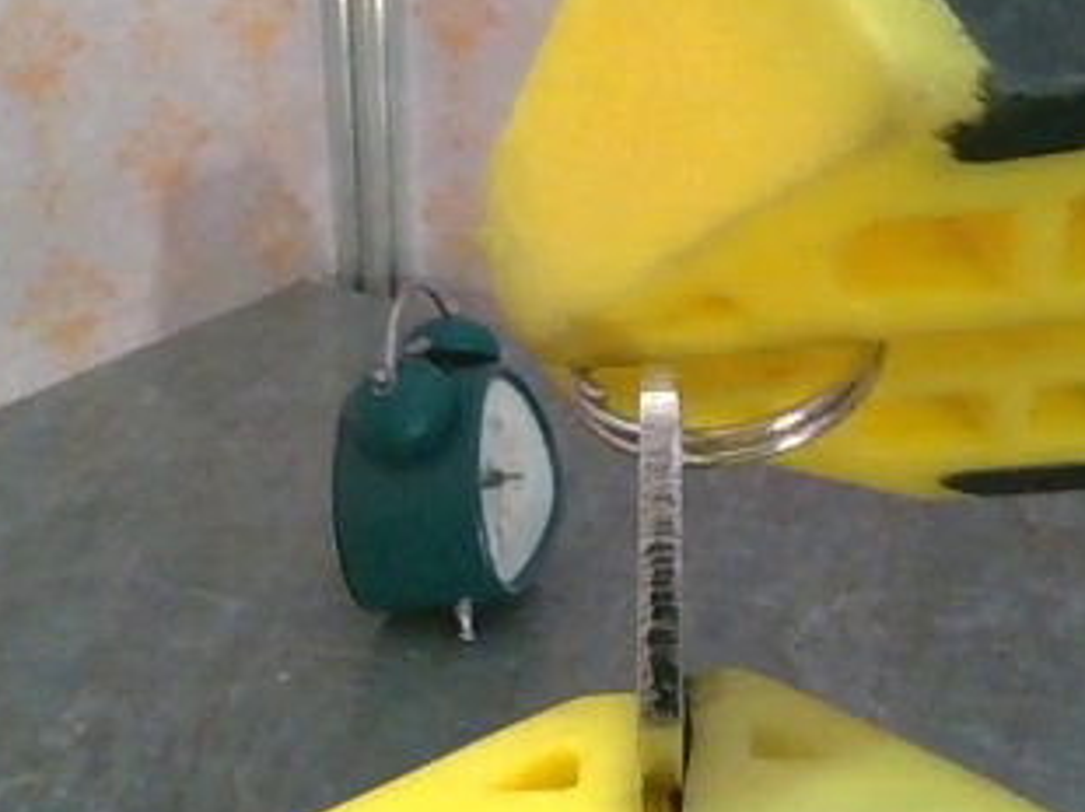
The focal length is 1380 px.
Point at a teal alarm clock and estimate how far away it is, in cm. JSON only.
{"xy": [446, 453], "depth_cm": 45.2}
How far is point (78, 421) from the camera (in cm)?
62.3
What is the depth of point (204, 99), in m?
0.725
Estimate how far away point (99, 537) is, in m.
0.530
